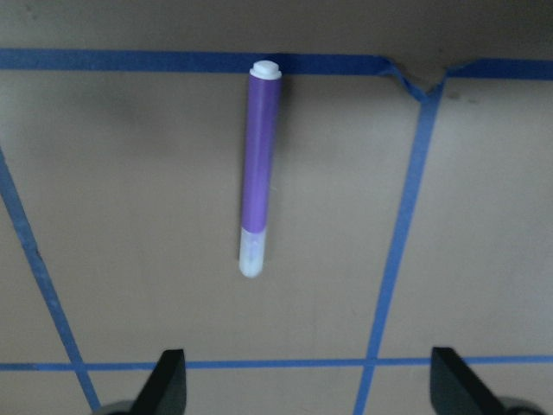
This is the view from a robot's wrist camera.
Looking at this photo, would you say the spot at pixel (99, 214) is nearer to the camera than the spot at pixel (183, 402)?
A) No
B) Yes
A
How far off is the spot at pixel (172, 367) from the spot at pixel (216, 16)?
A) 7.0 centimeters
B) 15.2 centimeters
B
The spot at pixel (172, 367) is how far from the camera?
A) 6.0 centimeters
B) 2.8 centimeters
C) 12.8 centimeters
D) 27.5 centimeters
C
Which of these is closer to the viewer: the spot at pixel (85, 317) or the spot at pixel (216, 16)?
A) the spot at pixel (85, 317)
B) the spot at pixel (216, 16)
B
